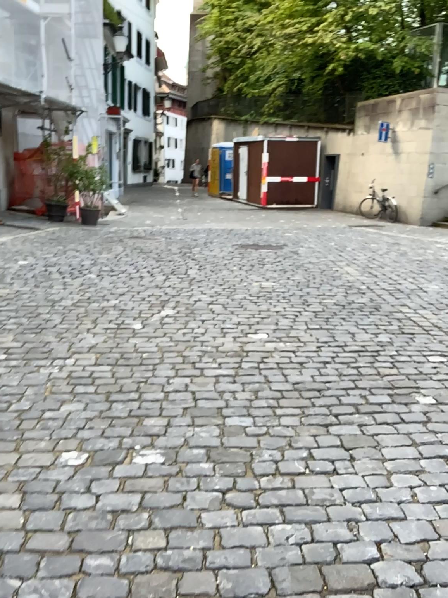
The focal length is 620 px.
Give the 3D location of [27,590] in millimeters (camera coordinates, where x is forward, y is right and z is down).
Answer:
(1975, -629, 932)

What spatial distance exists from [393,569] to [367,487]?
512 mm

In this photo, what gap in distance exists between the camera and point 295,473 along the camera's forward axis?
2667 mm

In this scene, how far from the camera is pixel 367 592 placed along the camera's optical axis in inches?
76.3

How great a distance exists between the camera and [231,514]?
237 cm

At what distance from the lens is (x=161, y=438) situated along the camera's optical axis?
303 cm

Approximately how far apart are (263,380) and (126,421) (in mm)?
947

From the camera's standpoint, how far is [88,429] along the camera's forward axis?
10.3 feet

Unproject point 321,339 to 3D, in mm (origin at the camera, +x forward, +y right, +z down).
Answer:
(4612, 722, 303)

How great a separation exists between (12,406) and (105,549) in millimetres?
1491

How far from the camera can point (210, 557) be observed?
2.12m

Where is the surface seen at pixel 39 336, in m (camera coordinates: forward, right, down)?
(4.77, -1.41, 0.29)

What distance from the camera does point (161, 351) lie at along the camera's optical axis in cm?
439

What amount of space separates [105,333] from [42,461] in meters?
2.06

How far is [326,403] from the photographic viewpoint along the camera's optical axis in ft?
11.2

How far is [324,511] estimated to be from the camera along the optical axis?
2.38m
